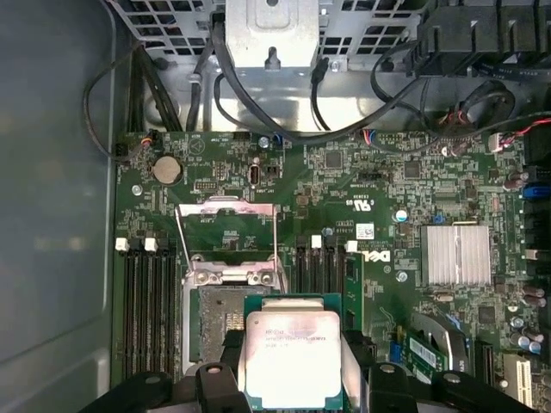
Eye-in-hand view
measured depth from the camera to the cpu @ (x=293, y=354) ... 153 millimetres
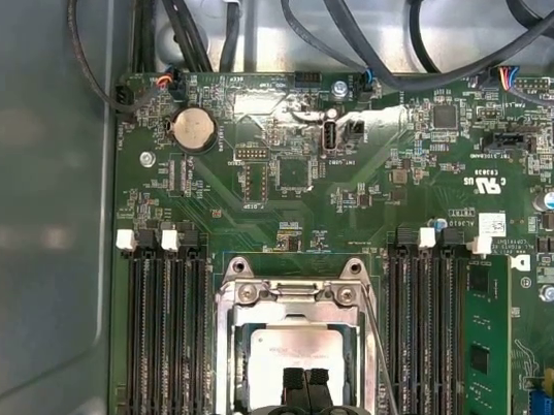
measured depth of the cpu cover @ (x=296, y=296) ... 189 millimetres
